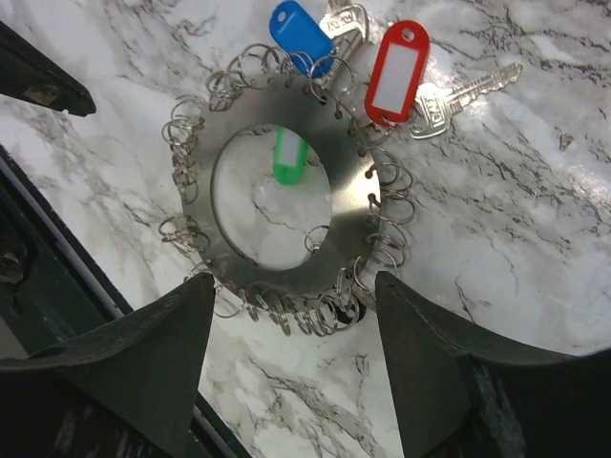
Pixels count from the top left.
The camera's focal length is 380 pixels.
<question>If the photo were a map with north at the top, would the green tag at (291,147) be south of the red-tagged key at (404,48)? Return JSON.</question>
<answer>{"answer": "yes"}</answer>
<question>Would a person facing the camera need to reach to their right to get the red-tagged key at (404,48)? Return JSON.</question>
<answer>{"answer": "no"}</answer>
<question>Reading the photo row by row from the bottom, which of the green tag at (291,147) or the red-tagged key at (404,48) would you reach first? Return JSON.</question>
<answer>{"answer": "the green tag"}</answer>
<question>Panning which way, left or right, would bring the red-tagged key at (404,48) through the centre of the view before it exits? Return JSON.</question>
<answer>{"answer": "right"}</answer>
